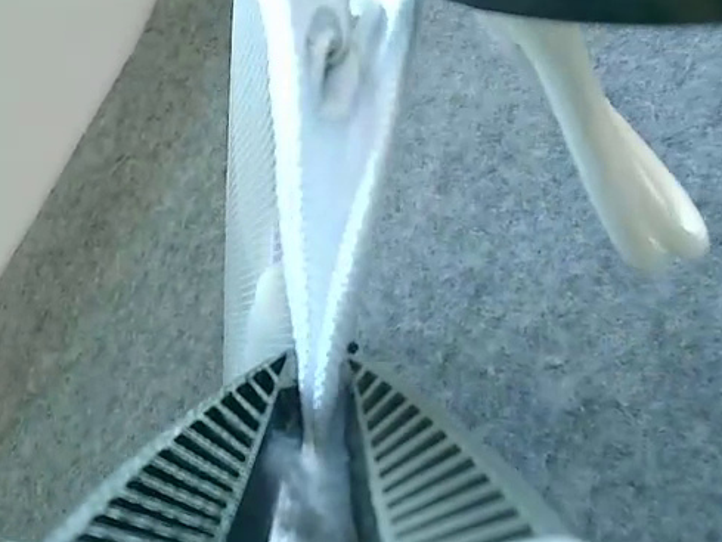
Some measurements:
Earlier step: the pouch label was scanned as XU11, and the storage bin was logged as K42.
**Give the depth of the zip slider at (328, 43) relative to the camera. A rough figure will do. Answer in a sentence.**
It's roughly 12 cm from the lens.

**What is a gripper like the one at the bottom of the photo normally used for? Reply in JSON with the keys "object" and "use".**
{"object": "gripper", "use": "grasping and holding things"}

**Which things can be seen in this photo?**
The photo shows two ribbed gripper fingers, a white item with a zip-like edge, a glossy cream object, a grey felt-like surface, part of a dark object at the top and a pale shape at the left.

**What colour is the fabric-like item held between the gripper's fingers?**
The item held between the gripper's fingers is white.

**Judging by depth only, is the surface at (368, 424) nearer to the viewer than the surface at (607, 64)? Reply YES or NO.**
YES

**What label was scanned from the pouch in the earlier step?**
The pouch label was scanned as XU11.

